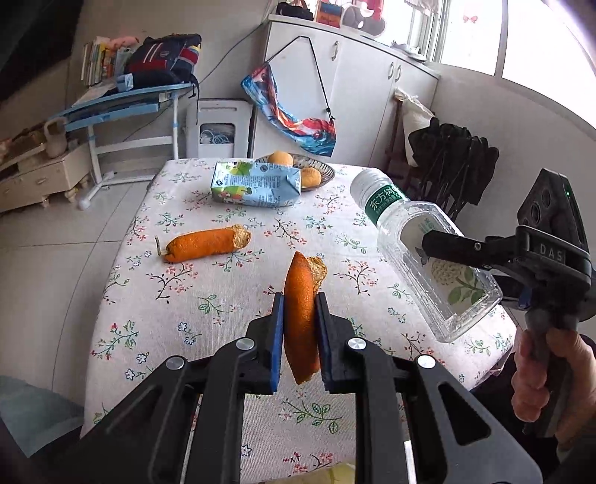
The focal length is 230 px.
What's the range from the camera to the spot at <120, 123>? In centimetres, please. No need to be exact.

98 centimetres

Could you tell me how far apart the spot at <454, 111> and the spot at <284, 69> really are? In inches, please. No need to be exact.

44 inches

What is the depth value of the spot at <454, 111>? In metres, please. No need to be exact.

1.07 metres

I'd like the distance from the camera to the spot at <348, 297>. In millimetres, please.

224 millimetres

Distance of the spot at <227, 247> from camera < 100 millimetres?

no

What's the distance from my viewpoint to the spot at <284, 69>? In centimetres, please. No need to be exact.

95 centimetres

